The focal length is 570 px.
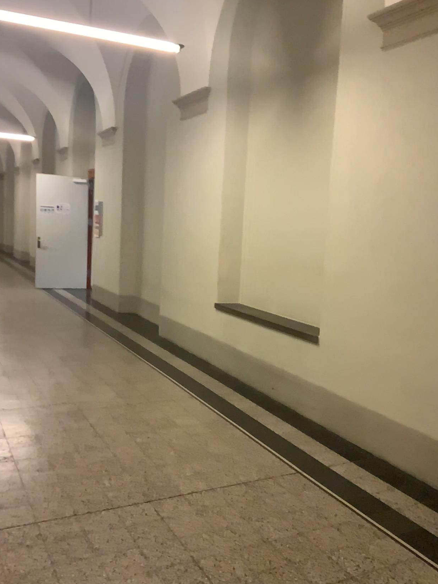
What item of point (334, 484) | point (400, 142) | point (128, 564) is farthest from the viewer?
point (400, 142)

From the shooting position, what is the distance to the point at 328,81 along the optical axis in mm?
4262

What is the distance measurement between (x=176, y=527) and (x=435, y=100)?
2892 millimetres

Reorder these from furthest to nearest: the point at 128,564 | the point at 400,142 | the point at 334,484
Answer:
the point at 400,142, the point at 334,484, the point at 128,564

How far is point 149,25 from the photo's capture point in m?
4.81

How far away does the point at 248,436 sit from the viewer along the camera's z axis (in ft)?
13.8

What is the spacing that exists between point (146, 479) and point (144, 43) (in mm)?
3329

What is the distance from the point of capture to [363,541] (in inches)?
114

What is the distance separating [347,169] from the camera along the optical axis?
4.26 meters

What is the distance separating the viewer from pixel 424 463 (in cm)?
364

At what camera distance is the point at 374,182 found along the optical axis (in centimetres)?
401

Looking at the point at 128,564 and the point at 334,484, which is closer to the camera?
the point at 128,564

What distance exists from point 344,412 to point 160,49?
327 centimetres

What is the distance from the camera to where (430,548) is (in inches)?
112

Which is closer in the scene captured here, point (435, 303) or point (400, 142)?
point (435, 303)

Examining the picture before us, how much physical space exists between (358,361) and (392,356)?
1.23 ft

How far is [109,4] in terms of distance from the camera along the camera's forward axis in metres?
4.56

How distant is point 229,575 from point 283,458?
1371 millimetres

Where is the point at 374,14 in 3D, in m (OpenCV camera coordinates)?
(1.07, -1.92, 3.89)

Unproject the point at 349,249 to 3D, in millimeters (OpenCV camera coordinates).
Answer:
(986, -317, 4282)

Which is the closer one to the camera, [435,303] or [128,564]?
[128,564]

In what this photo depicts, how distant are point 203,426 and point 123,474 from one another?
1.01 metres

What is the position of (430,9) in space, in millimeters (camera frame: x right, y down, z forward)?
(1310, -1752, 3482)
